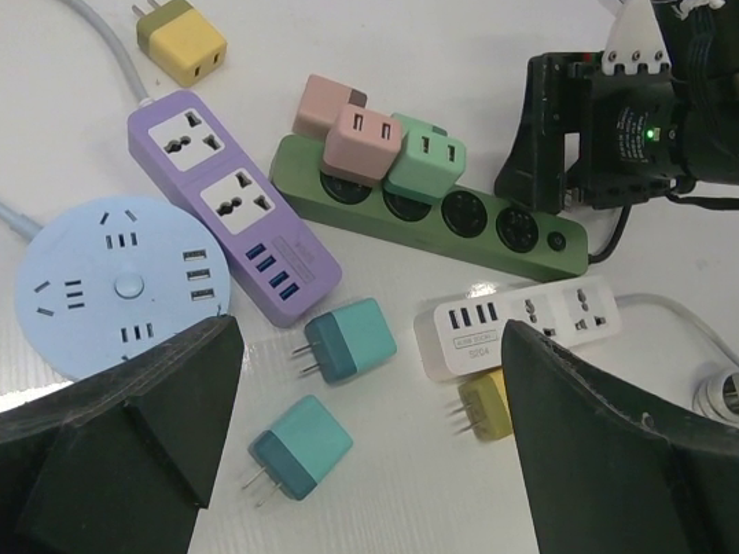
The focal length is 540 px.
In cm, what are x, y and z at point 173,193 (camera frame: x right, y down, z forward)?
(-11.9, -5.1, 32.9)

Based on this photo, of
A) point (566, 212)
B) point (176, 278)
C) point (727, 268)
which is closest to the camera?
point (176, 278)

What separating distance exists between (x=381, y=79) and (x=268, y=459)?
0.30 meters

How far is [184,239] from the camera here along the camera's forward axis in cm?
31.5

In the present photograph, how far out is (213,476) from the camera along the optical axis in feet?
0.42

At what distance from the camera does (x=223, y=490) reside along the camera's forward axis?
308 mm

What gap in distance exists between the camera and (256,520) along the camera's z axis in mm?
310

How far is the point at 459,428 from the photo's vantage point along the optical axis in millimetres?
368

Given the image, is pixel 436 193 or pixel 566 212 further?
pixel 566 212

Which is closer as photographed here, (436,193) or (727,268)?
(436,193)

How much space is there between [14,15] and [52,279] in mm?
192

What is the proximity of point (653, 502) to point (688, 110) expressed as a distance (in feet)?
0.93

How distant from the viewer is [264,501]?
31.3 cm

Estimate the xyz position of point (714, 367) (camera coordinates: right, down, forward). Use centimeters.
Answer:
(30.6, 8.0, 46.3)

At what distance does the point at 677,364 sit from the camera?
1.478 ft

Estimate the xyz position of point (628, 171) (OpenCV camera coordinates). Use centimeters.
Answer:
(16.4, -6.7, 33.1)

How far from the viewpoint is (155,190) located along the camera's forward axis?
1.132 feet

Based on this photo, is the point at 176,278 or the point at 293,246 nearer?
the point at 176,278

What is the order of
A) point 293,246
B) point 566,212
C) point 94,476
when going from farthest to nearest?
point 566,212
point 293,246
point 94,476

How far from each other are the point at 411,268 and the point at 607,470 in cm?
31.9

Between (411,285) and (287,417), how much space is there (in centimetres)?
13.2

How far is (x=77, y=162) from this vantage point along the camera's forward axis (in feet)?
1.10
